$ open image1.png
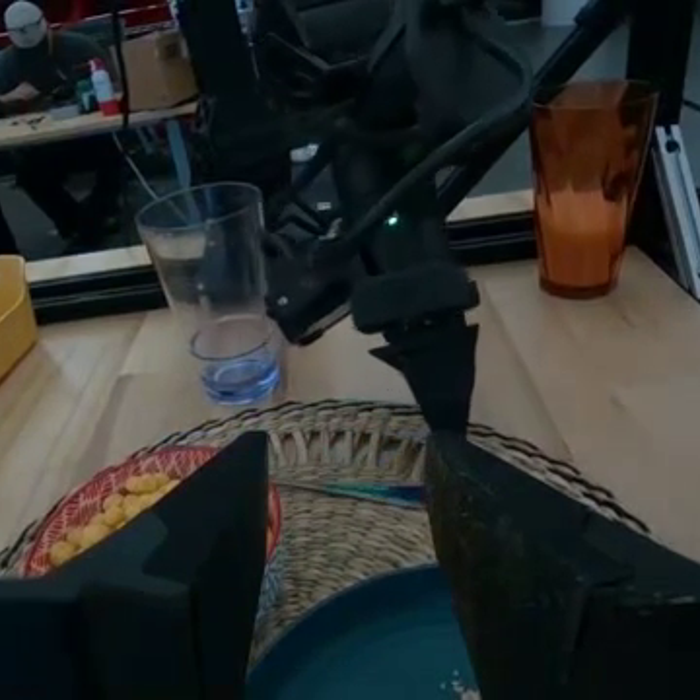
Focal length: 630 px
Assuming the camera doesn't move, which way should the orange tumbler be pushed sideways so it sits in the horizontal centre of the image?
left
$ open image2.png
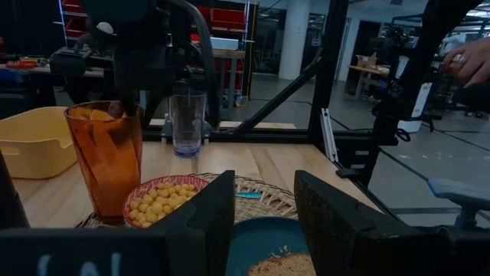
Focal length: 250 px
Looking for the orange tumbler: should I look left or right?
left
